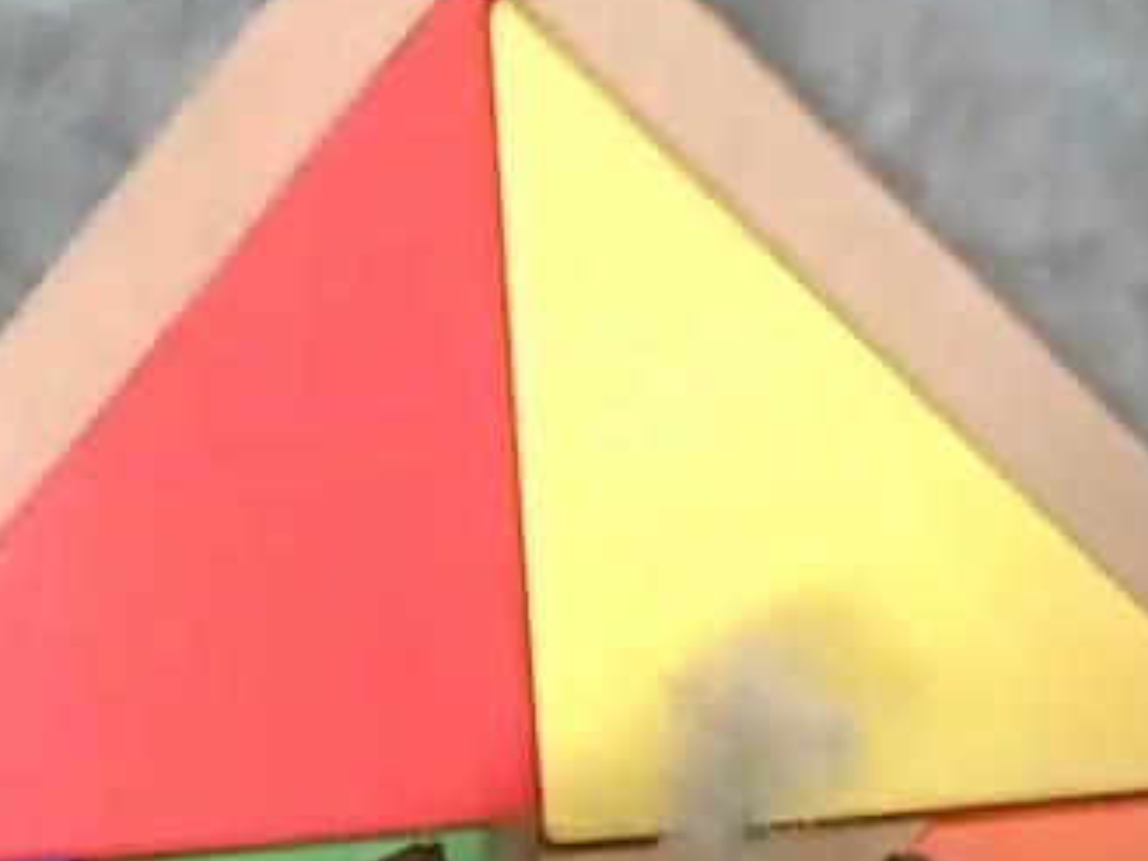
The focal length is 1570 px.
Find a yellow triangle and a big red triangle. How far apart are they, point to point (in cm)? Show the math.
Yellow triangle: at (736, 474), depth ≈ 13.4 cm
Big red triangle: at (239, 631), depth ≈ 13.4 cm
Difference across the image ≈ 4.4 cm
Depth difference = 13.4 - 13.4 = 0.0 cm
Straight-line distance = √(difference across the image² + depth difference²) = √(4.4² + 0.0²) = 4.4 cm
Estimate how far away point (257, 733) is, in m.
0.136
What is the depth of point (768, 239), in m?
0.131
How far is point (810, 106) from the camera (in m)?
0.136
